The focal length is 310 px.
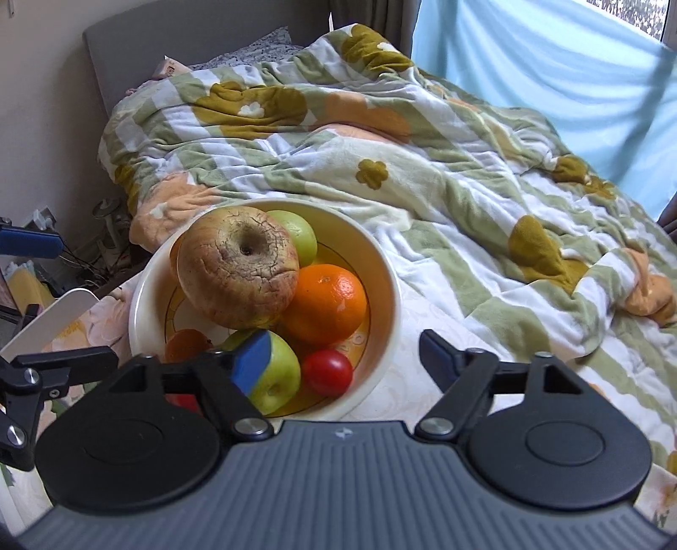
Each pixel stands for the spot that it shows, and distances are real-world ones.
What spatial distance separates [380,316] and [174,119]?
0.765m

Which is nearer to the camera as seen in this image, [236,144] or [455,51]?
[236,144]

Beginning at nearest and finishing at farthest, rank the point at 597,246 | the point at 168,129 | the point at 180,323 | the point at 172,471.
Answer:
1. the point at 172,471
2. the point at 180,323
3. the point at 597,246
4. the point at 168,129

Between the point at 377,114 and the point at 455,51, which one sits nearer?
the point at 377,114

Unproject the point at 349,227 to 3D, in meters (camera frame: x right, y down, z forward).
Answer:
(0.006, -0.025, 0.245)

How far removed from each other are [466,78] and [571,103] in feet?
1.542

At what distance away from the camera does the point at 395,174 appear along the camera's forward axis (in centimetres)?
58.3

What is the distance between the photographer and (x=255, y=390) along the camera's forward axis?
0.151 m

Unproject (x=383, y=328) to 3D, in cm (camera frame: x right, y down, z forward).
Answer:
(2.7, 4.4, 20.0)

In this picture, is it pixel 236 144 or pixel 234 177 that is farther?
pixel 236 144

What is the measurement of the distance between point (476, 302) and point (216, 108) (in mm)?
758

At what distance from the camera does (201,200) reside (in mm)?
585

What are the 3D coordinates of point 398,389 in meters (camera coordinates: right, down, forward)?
(0.038, 0.088, 0.199)

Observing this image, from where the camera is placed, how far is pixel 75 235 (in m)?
0.883

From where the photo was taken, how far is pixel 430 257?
19.59 inches

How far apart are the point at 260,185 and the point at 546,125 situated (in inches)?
36.57

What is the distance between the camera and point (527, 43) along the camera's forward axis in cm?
83.3

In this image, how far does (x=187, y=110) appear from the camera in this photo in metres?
0.688

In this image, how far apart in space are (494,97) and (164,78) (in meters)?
1.224

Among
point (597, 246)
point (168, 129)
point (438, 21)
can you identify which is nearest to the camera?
point (597, 246)

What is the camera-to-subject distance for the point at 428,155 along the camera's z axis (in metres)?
0.672

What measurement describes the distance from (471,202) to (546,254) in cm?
16.9

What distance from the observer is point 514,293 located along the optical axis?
1.410ft
